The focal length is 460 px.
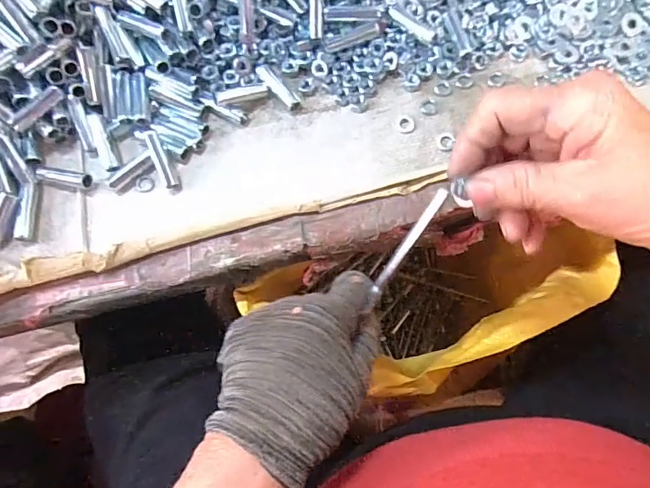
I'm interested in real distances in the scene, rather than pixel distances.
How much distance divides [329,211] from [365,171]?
1.60 inches

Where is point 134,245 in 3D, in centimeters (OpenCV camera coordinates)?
(-13.6, 0.1, 33.7)

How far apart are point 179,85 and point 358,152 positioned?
0.148 m

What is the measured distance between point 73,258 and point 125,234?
0.127 ft

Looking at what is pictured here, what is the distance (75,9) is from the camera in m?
0.342

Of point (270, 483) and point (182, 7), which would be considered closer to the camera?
point (270, 483)

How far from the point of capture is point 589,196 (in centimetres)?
20.7

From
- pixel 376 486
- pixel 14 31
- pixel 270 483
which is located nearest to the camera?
pixel 270 483

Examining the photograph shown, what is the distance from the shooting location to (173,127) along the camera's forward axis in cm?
36.1

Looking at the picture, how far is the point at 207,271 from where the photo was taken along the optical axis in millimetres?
337

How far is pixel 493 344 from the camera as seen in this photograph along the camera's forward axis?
36.4 cm

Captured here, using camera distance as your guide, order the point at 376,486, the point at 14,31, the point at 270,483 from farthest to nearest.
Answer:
the point at 14,31 → the point at 376,486 → the point at 270,483

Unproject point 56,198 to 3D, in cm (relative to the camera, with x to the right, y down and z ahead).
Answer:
(-20.4, -3.4, 35.9)

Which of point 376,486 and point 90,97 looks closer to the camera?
point 376,486

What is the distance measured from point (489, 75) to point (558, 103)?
0.539ft

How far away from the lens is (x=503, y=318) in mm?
380

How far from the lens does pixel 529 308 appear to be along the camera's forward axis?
380mm

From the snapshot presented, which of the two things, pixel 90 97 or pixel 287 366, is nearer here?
pixel 287 366

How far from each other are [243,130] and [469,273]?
42.5cm

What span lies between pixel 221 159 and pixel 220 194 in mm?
30

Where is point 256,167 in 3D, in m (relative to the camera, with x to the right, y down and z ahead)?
(-0.052, -0.059, 0.357)

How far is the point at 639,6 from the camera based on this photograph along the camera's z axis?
353 mm

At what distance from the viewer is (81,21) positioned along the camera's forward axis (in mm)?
349
